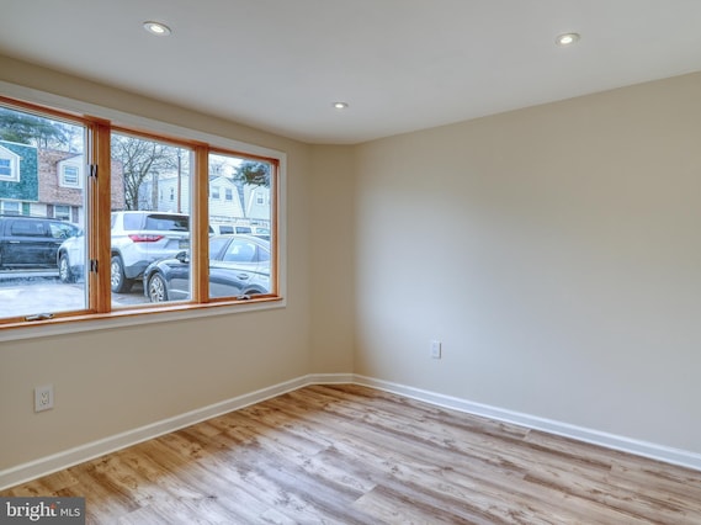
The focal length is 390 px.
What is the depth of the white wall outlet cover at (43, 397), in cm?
224.2
